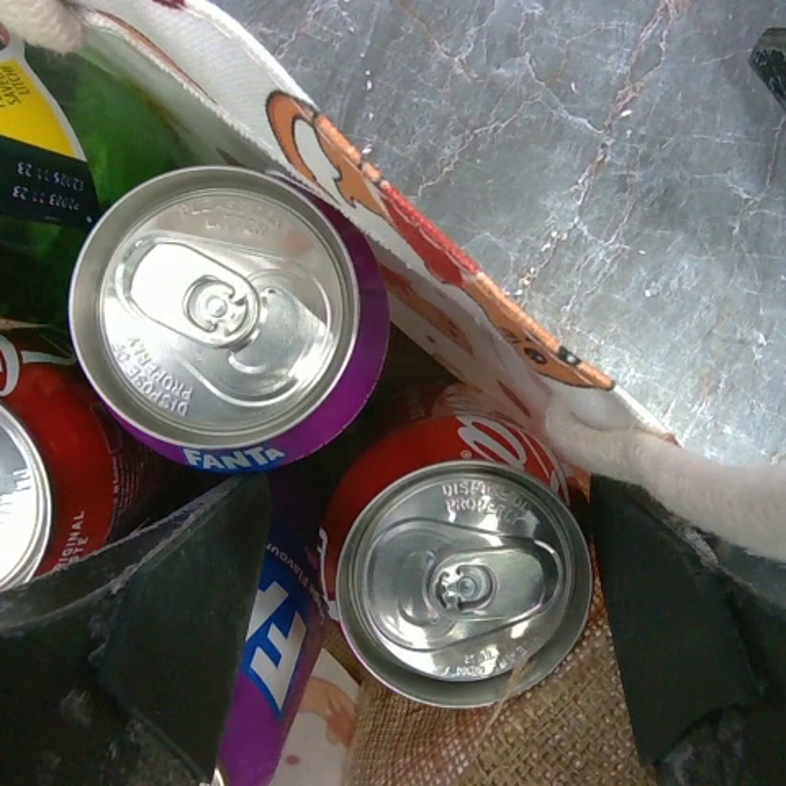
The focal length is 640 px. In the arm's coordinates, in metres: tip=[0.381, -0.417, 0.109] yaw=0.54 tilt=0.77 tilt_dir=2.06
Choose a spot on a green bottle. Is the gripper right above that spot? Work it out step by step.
Green bottle: at (58, 156)
Spot straight below the gripper: (425, 474)
Offset right in the picture: about -0.069 m
Offset up in the picture: about 0.067 m
Picture right, in the arm's axes = (cos(yaw), sin(yaw)) = (cos(0.54), sin(0.54)) = (0.858, 0.514)
Picture up, in the arm's axes = (-sin(yaw), cos(yaw)) = (-0.514, 0.858)
Move = offset right * picture right + offset up * picture up = -0.069 * (0.858, 0.514) + 0.067 * (-0.514, 0.858) = (-0.094, 0.022) m
New position = tip + move = (0.381, -0.417) + (-0.094, 0.022) = (0.287, -0.395) m
Distance to move = sqrt((-0.094)^2 + 0.022^2) = 0.097 m
Lined up (within 0.02 m)? 0.097 >= 0.02, so no
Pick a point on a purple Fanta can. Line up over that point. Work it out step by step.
Purple Fanta can: at (221, 311)
Spot straight below the gripper: (425, 474)
Offset right in the picture: about -0.037 m
Offset up in the picture: about 0.037 m
Picture right, in the arm's axes = (cos(yaw), sin(yaw)) = (cos(0.54), sin(0.54)) = (0.858, 0.514)
Picture up, in the arm's axes = (-sin(yaw), cos(yaw)) = (-0.514, 0.858)
Move = offset right * picture right + offset up * picture up = -0.037 * (0.858, 0.514) + 0.037 * (-0.514, 0.858) = (-0.051, 0.013) m
New position = tip + move = (0.381, -0.417) + (-0.051, 0.013) = (0.330, -0.404) m
Distance to move = sqrt((-0.051)^2 + 0.013^2) = 0.053 m
Already lined up (within 0.02 m)? 0.053 >= 0.02, so no
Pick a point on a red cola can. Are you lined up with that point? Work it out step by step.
Red cola can: at (465, 582)
Spot straight below the gripper: (425, 474)
Offset right in the picture: about 0.008 m
Offset up in the picture: about -0.019 m
Picture right, in the arm's axes = (cos(yaw), sin(yaw)) = (cos(0.54), sin(0.54)) = (0.858, 0.514)
Picture up, in the arm's axes = (-sin(yaw), cos(yaw)) = (-0.514, 0.858)
Move = offset right * picture right + offset up * picture up = 0.008 * (0.858, 0.514) + (-0.019) * (-0.514, 0.858) = (0.017, -0.012) m
New position = tip + move = (0.381, -0.417) + (0.017, -0.012) = (0.398, -0.429) m
Distance to move = sqrt(0.017^2 + (-0.012)^2) = 0.021 m
Lined up (within 0.02 m)? 0.021 >= 0.02, so no
